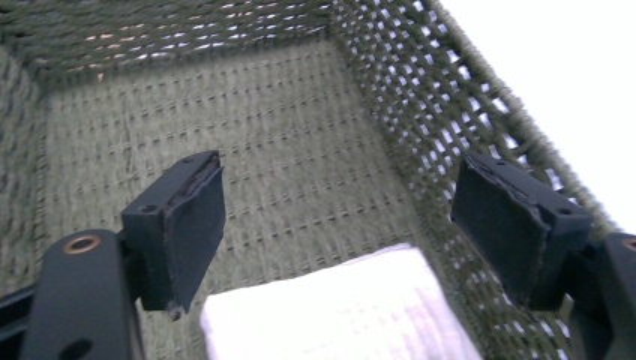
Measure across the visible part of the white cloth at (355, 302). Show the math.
True size ~ 13.2 cm
Edges: (206, 302), (444, 302)
Apparent size = 444 - 206 = 238 px
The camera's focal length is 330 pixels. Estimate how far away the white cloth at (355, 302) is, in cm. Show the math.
Depth = focal length * true size / apparent size = 330 * 13.2 / 238 = 18.3 cm
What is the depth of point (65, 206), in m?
0.223
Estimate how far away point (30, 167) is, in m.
0.221
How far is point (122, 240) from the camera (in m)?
0.073
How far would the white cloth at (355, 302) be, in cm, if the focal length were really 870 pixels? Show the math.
Depth = focal length * true size / apparent size = 870 * 13.2 / 238 = 48.3 cm
